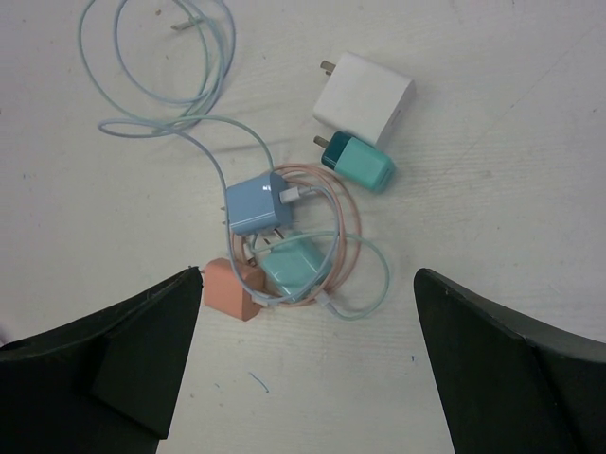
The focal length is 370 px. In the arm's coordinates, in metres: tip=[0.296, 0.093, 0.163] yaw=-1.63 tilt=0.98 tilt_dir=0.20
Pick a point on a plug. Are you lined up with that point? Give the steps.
Plug: pixel (365, 96)
Spot straight below the gripper: (378, 265)
Offset right in the image: about -0.001 m
Offset up in the image: about 0.118 m
Image right, in the arm's axes = (cos(yaw), sin(yaw)) = (cos(-1.63), sin(-1.63)) = (-0.059, -0.998)
Image up, in the arm's axes = (-sin(yaw), cos(yaw)) = (0.998, -0.059)
Move = offset right * image right + offset up * image up = -0.001 * (-0.059, -0.998) + 0.118 * (0.998, -0.059) = (0.118, -0.006) m
Target = tip + move = (0.296, 0.093) + (0.118, -0.006) = (0.414, 0.087) m
Distance to move = sqrt(0.118^2 + (-0.006)^2) = 0.118 m
Lined up (within 0.02 m)? 0.118 >= 0.02, so no
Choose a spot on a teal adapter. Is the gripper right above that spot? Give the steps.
Teal adapter: pixel (354, 160)
Spot straight below the gripper: (378, 265)
Offset right in the image: about -0.007 m
Offset up in the image: about 0.073 m
Image right, in the arm's axes = (cos(yaw), sin(yaw)) = (cos(-1.63), sin(-1.63)) = (-0.059, -0.998)
Image up, in the arm's axes = (-sin(yaw), cos(yaw)) = (0.998, -0.059)
Move = offset right * image right + offset up * image up = -0.007 * (-0.059, -0.998) + 0.073 * (0.998, -0.059) = (0.073, 0.003) m
Target = tip + move = (0.296, 0.093) + (0.073, 0.003) = (0.369, 0.096) m
Distance to move = sqrt(0.073^2 + 0.003^2) = 0.073 m
Lined up (within 0.02 m)? 0.073 >= 0.02, so no
